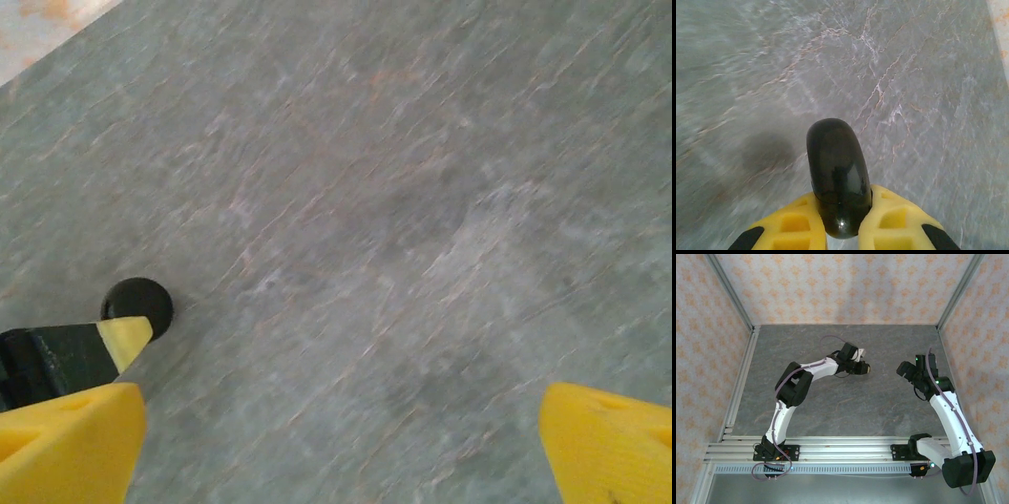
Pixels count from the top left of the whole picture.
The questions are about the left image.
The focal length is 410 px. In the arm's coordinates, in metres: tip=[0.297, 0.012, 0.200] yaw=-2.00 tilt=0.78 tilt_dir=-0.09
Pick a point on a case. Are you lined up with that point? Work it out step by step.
Case: at (138, 304)
Spot straight below the gripper: (430, 376)
Error right in the image ≈ -0.201 m
Error up in the image ≈ 0.047 m
Image right, in the arm's axes = (cos(yaw), sin(yaw)) = (cos(-2.00), sin(-2.00)) = (-0.416, -0.909)
Image up, in the arm's axes = (-sin(yaw), cos(yaw)) = (0.909, -0.416)
Move = error right × image right + error up × image up = -0.201 × (-0.416, -0.909) + 0.047 × (0.909, -0.416) = (0.126, 0.163) m
New position = tip + move = (0.297, 0.012) + (0.126, 0.163) = (0.423, 0.175) m
Length of the move = √(0.126² + 0.163²) = 0.206 m
Lined up (within 0.02 m)? 0.206 ≥ 0.02, so no
